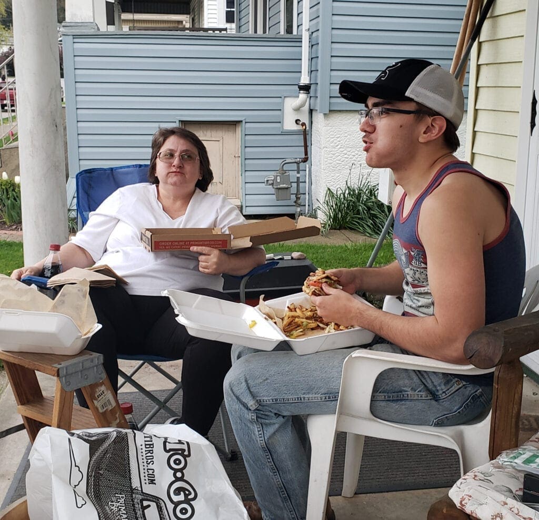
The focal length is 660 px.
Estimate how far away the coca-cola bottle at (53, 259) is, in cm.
264.1
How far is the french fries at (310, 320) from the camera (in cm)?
188.1
